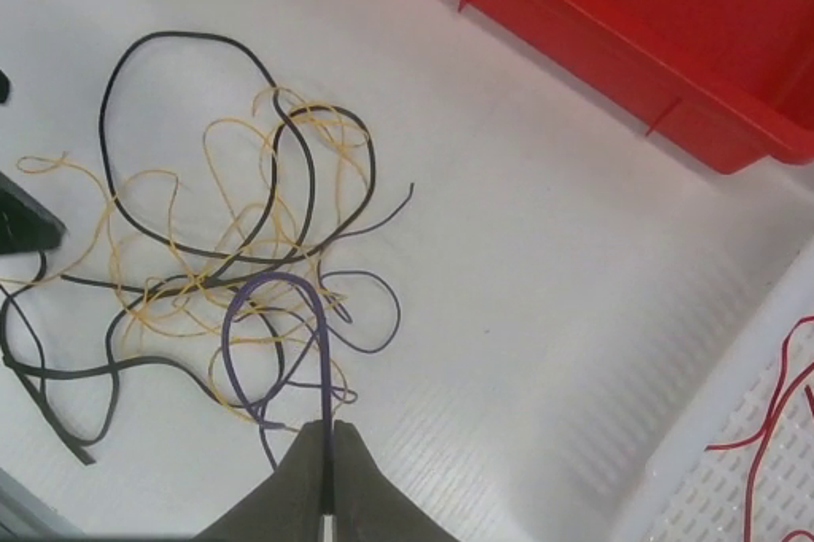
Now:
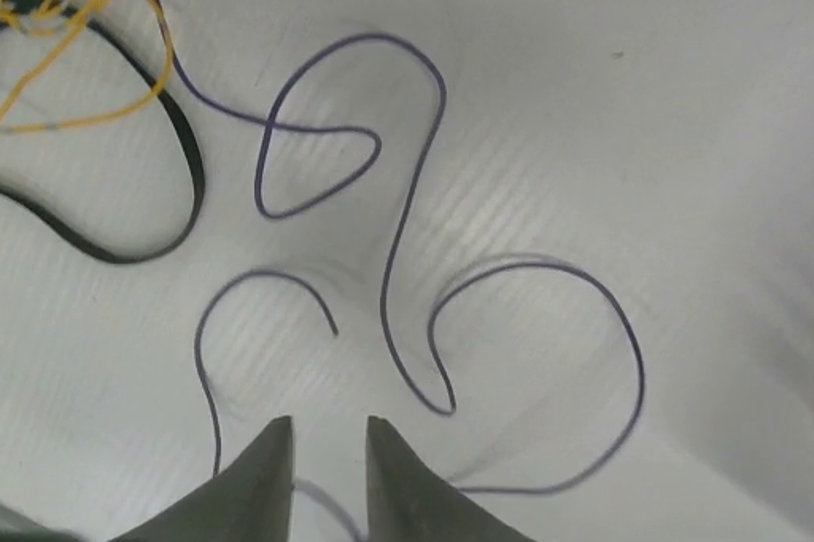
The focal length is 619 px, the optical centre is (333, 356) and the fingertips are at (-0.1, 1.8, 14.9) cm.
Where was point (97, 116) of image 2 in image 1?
[237, 339]
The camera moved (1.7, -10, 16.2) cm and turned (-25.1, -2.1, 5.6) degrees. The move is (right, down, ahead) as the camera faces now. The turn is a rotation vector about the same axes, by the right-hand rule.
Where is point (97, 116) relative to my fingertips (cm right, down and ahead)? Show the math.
Match in image 1: (237, 339)
Lens distortion: small
Without the rotation = (237, 339) rotated by (25.1, 2.1, -5.6) degrees = (235, 57)
Shift in x = 235 − 97 = 138 px
Pixels from centre = 235 − 333 = -98 px
Depth = (focal length × move right − pixels from centre × move ahead) ÷ shift = (619 × 1.7 − (-98) × 16.2) ÷ 138 = (1052.3 − (-1587.6)) ÷ 138 = 2639.9 ÷ 138 = 19.1 cm
Right of the camera = (x − centre x) × depth ÷ focal length = (97 − 333) × 19.1 ÷ 619 = -7.3 cm
Down from the camera = (y − centre y) × depth ÷ focal length = (116 − 356) × 19.1 ÷ 619 = -7.4 cm
Offset = (right, down, depth) − fingertips = (-7.3, -7.4, 19.1) − (-0.1, 1.8, 14.9) = (-7.2, -9.2, 4.2) cm
Would the fingertips close on that exact spot? no
